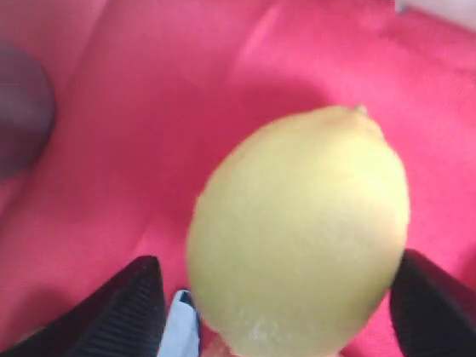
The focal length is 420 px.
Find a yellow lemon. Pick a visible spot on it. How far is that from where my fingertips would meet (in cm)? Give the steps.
Where the fingertips would meet: pixel (276, 284), depth ≈ 12.0 cm
Yellow lemon: pixel (298, 235), depth ≈ 9.7 cm
Forward = object depth - fingertip depth = 9.7 - 12.0 = -2.3 cm
Right of the fingertips ≈ 0.5 cm
Down from the fingertips ≈ -1.8 cm
Distance = √(forward² + right² + down²) = √((-2.3)² + 0.5² + (-1.8)²) = 3.0 cm
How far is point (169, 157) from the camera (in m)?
0.156
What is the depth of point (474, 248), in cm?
13.6
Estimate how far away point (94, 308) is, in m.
0.088
